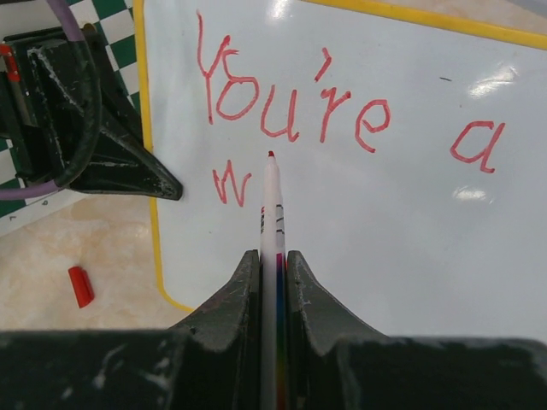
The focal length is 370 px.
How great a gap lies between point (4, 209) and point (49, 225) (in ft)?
0.186

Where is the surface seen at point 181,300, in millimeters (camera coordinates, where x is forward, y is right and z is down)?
(346, -85, 89)

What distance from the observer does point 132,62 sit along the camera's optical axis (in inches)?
17.26

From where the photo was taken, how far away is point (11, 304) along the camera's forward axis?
0.389m

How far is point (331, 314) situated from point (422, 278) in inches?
7.69

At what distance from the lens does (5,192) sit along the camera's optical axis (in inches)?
9.25

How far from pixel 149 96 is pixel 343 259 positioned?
17.0 cm

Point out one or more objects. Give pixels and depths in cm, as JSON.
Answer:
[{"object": "red marker", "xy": [273, 206], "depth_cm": 16.4}]

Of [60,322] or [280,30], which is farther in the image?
[60,322]

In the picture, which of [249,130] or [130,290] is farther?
[130,290]

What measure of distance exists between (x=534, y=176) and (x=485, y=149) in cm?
3.1

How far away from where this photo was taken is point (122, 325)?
0.375 m

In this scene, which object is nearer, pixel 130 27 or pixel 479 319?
pixel 479 319

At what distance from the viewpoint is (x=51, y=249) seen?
0.398 metres

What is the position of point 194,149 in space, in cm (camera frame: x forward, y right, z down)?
(25.1, -5.3, -3.7)

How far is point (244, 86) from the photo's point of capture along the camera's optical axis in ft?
0.710

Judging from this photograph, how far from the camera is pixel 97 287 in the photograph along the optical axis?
38.5cm

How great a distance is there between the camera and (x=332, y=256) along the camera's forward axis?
266mm
